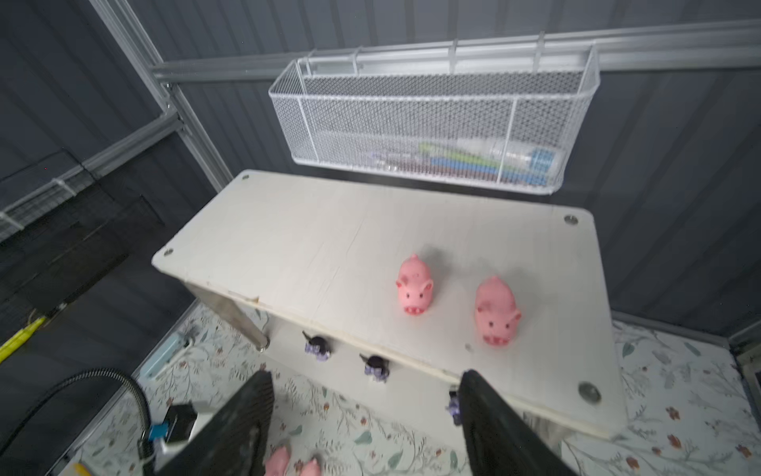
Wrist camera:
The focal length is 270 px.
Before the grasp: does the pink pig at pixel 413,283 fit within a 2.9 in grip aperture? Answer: yes
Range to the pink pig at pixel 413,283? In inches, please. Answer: About 9.0 in from the camera.
